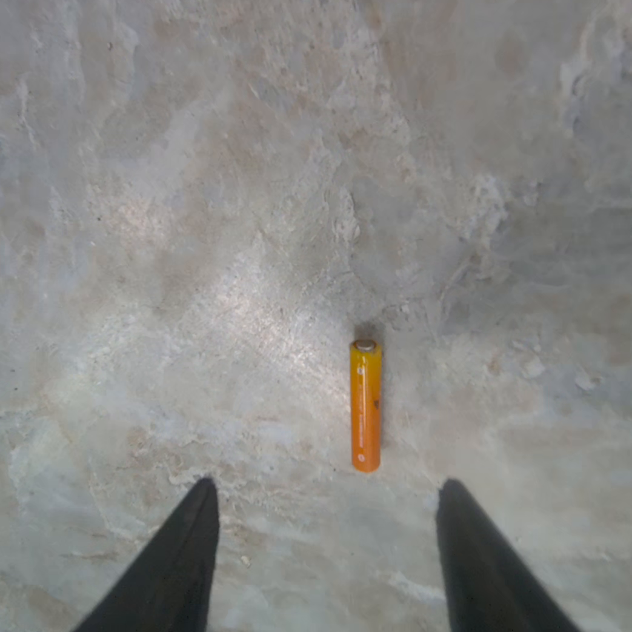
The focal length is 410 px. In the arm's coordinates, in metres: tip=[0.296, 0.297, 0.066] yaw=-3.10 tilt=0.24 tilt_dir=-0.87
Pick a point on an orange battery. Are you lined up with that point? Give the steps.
Orange battery: at (365, 349)
Where the gripper would land: (345, 383)
Error right in the image ≈ 0.007 m
Error up in the image ≈ 0.016 m
Image right, in the arm's axes = (cos(yaw), sin(yaw)) = (cos(-3.10), sin(-3.10)) = (-0.999, -0.042)
Image up, in the arm's axes = (-sin(yaw), cos(yaw)) = (0.042, -0.999)
Move = error right · image right + error up · image up = 0.007 · (-0.999, -0.042) + 0.016 · (0.042, -0.999) = (-0.006, -0.016) m
Goal = tip + move = (0.296, 0.297) + (-0.006, -0.016) = (0.290, 0.281) m
Distance to move = √((-0.006)² + (-0.016)²) = 0.017 m
Lined up (within 0.02 m)? 0.017 < 0.02, so yes
